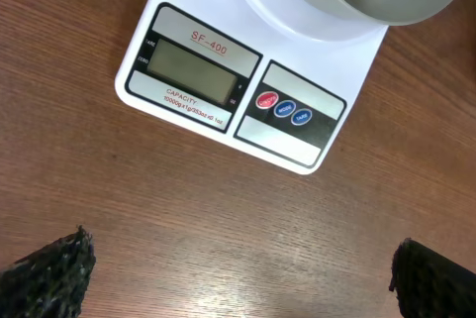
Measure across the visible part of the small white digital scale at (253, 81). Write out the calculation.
Real size ~ 15.2 cm
Edge pixels: (143, 9), (355, 98)
Size in the image = sqrt((355 - 143)**2 + (98 - 9)**2) = 230 px
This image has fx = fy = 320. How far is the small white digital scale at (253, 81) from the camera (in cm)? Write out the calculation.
Distance from the camera = focal length * real size / size in the image = 320 * 15.2 / 230 = 21.1 cm
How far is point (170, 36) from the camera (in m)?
0.184
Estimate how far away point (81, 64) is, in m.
0.189
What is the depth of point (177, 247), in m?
0.232
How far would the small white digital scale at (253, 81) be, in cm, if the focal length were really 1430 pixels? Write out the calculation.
Distance from the camera = focal length * real size / size in the image = 1430 * 15.2 / 230 = 94.5 cm
